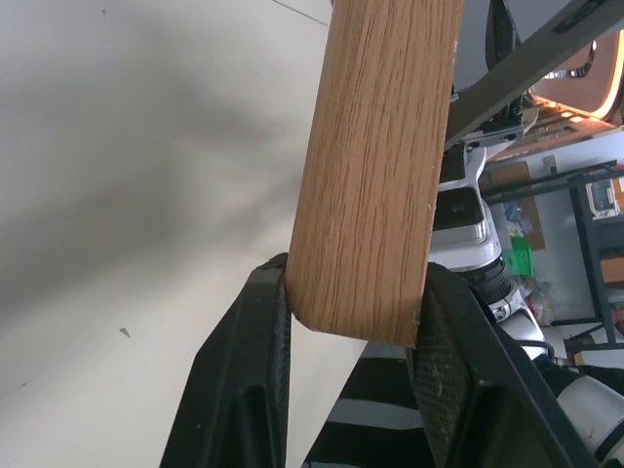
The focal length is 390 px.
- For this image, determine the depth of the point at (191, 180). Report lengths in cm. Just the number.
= 25.0
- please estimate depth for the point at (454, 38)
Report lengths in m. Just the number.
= 0.086
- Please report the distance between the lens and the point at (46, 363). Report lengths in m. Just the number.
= 0.157
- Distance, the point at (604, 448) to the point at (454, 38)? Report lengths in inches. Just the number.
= 13.4
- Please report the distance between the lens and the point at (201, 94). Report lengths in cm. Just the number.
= 27.5
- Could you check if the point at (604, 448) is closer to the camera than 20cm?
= Nope.
